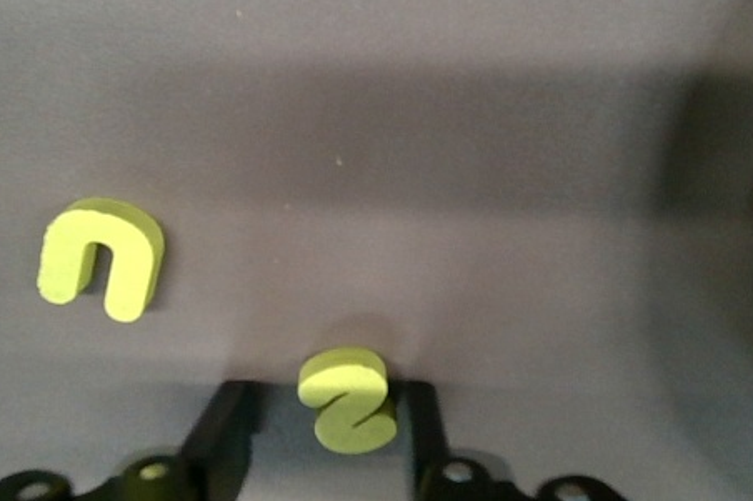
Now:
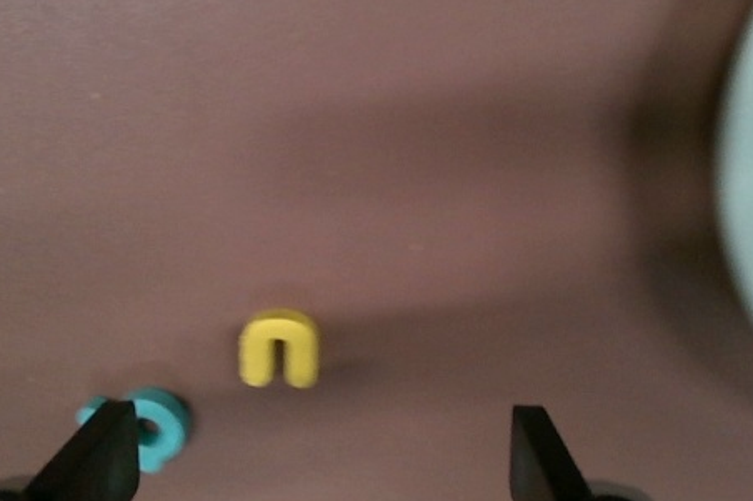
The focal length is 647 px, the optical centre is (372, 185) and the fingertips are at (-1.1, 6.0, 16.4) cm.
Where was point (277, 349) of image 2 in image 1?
[97, 258]
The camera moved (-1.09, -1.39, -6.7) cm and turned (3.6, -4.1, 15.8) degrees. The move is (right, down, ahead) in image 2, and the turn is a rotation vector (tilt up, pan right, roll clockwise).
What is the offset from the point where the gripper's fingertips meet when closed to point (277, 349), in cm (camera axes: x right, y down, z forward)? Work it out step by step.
In image 1: (97, 258)
Lens distortion: small
Without the rotation = (97, 258) rotated by (-3.6, 4.1, -15.8) degrees = (182, 362)
Disparity in x = 182 - 277 = -95 px
Pixels from centre = 182 - 372 = -190 px
Depth = (focal length * move right - pixels from centre * move ahead) / disparity = (647 * (-1.09) - (-190) * (-6.7)) / (-95) = (-705.23 - 1273) / (-95) = -1978.23 / (-95) = 20.8 cm
Right of the camera = (x - centre x) * depth / focal length = (277 - 372) * 20.8 / 647 = -3.1 cm
Down from the camera = (y - centre y) * depth / focal length = (349 - 185) * 20.8 / 647 = 5.3 cm
Offset = (right, down, depth) - fingertips = (-3.1, 5.3, 20.8) - (-1.1, 6.0, 16.4) = (-2.0, -0.7, 4.4) cm
Between the fingers? no
